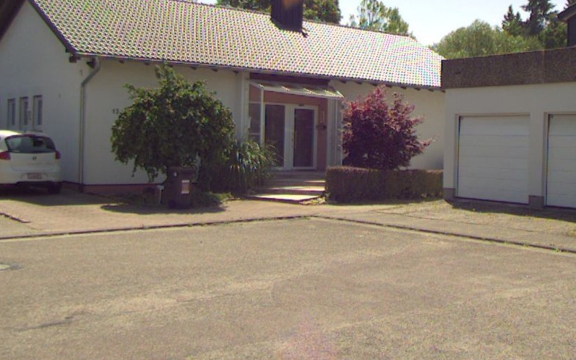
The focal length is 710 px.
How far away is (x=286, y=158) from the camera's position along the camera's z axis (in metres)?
23.3

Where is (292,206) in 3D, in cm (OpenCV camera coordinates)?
(13, 61, 1740)

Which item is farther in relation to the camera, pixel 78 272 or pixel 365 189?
pixel 365 189

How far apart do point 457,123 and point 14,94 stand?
14822mm

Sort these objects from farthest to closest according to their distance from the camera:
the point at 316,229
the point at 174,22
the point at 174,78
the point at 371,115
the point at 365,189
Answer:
the point at 174,22, the point at 371,115, the point at 365,189, the point at 174,78, the point at 316,229

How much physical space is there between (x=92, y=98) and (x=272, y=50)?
680 centimetres

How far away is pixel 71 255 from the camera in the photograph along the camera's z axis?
9.94 m

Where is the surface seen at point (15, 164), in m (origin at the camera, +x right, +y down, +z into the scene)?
(-6.65, -0.38, 17.93)

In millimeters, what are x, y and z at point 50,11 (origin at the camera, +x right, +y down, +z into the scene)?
(-6756, -4637, 20612)

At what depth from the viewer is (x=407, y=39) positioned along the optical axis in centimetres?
6019

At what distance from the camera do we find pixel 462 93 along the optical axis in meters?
18.0

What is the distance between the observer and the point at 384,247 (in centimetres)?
1113

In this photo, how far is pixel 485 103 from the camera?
17.5 m

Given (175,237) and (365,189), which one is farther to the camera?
(365,189)

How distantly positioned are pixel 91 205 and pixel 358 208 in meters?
6.26

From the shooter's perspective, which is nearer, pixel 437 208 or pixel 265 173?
pixel 437 208

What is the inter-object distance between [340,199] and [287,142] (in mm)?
4530

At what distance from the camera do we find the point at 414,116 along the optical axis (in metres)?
26.4

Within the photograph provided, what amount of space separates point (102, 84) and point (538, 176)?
1153cm

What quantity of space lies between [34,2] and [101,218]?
9.23 metres

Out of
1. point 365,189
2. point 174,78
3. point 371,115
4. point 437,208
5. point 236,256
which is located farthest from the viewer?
point 371,115

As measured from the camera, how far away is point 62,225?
13.3 meters

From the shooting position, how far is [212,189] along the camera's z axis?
1995 centimetres
